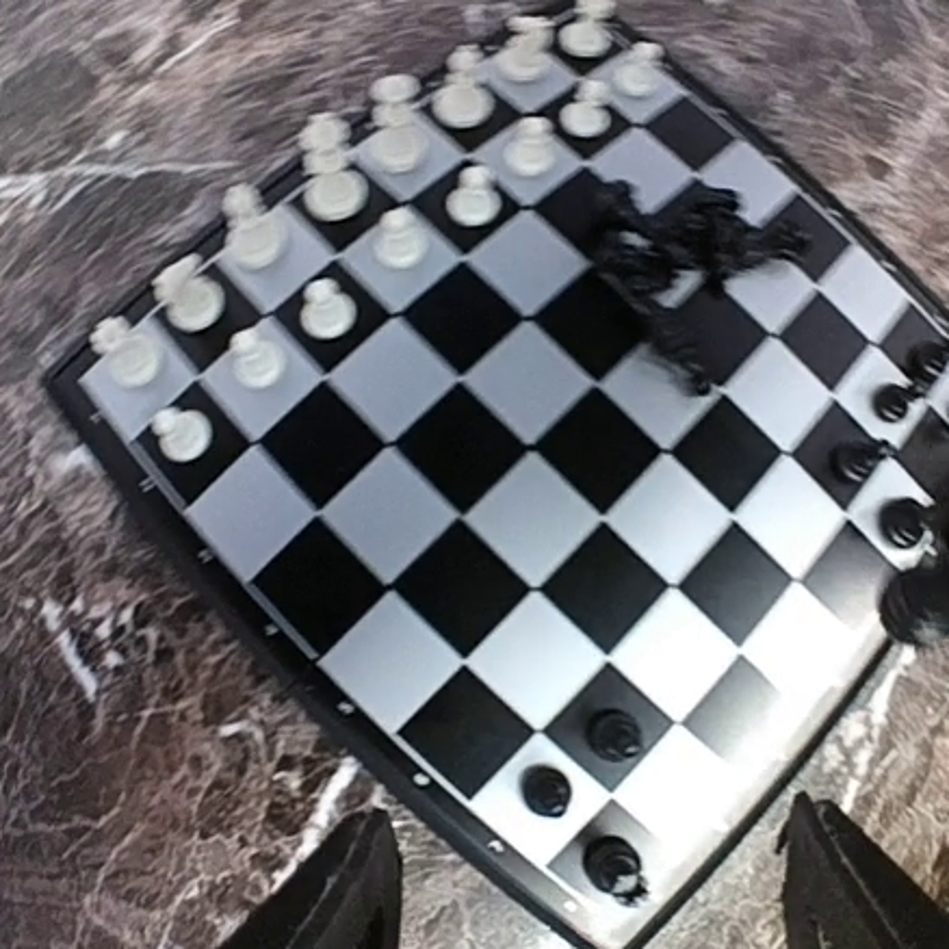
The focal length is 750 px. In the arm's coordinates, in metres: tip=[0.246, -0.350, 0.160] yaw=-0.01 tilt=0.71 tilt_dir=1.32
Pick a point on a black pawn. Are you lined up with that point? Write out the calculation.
Black pawn: at (542, 783)
Spot straight below the gripper: (505, 740)
Error right in the image ≈ 0.010 m
Error up in the image ≈ -0.013 m
Image right, in the arm's axes = (cos(yaw), sin(yaw)) = (cos(-0.01), sin(-0.01)) = (1.000, -0.010)
Image up, in the arm's axes = (-sin(yaw), cos(yaw)) = (0.010, 1.000)
Move = error right · image right + error up · image up = 0.010 · (1.000, -0.010) + (-0.013) · (0.010, 1.000) = (0.010, -0.013) m
Goal = tip + move = (0.246, -0.350) + (0.010, -0.013) = (0.256, -0.363) m
Length of the move = √(0.010² + (-0.013)²) = 0.016 m
Lined up (within 0.02 m)? 0.016 < 0.02, so yes
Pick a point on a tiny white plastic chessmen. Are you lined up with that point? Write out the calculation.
Tiny white plastic chessmen: at (183, 432)
Spot straight below the gripper: (505, 740)
Error right in the image ≈ -0.103 m
Error up in the image ≈ 0.090 m
Image right, in the arm's axes = (cos(yaw), sin(yaw)) = (cos(-0.01), sin(-0.01)) = (1.000, -0.010)
Image up, in the arm's axes = (-sin(yaw), cos(yaw)) = (0.010, 1.000)
Move = error right · image right + error up · image up = -0.103 · (1.000, -0.010) + 0.090 · (0.010, 1.000) = (-0.102, 0.091) m
Goal = tip + move = (0.246, -0.350) + (-0.102, 0.091) = (0.144, -0.259) m
Length of the move = √((-0.102)² + 0.091²) = 0.137 m
Lined up (within 0.02 m)? 0.137 ≥ 0.02, so no
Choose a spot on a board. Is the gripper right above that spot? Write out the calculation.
Board: at (479, 529)
Spot straight below the gripper: (505, 740)
Error right in the image ≈ -0.008 m
Error up in the image ≈ 0.066 m
Image right, in the arm's axes = (cos(yaw), sin(yaw)) = (cos(-0.01), sin(-0.01)) = (1.000, -0.010)
Image up, in the arm's axes = (-sin(yaw), cos(yaw)) = (0.010, 1.000)
Move = error right · image right + error up · image up = -0.008 · (1.000, -0.010) + 0.066 · (0.010, 1.000) = (-0.007, 0.066) m
Goal = tip + move = (0.246, -0.350) + (-0.007, 0.066) = (0.239, -0.284) m
Length of the move = √((-0.007)² + 0.066²) = 0.066 m
Lined up (within 0.02 m)? 0.066 ≥ 0.02, so no
